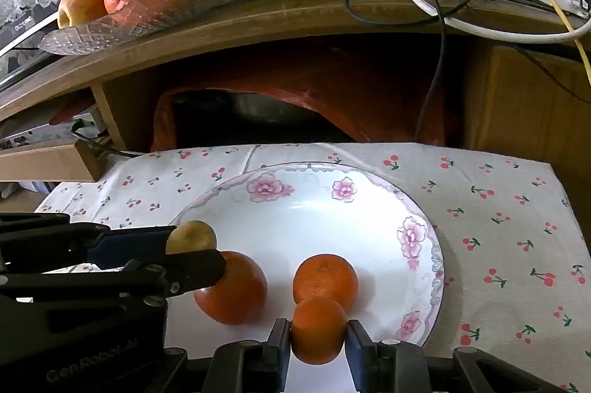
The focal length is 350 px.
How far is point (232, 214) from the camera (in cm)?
24.6
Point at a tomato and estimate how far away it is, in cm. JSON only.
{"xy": [234, 288], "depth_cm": 17.8}
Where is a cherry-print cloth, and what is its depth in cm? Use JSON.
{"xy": [503, 213], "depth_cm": 23.1}
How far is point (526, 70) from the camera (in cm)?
22.6
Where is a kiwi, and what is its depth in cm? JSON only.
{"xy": [190, 237], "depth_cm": 16.3}
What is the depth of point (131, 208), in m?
0.302
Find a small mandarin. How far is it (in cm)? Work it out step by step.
Pixel: (318, 329)
Edge pixels: (312, 364), (323, 296)
Size in pixels = √((323 - 312)² + (364 - 296)²) = 69 px
Physical size ≈ 2.8 cm
Distance from the camera = focal length · physical size / size in pixels = 350 · 2.8 / 69 = 14.2 cm
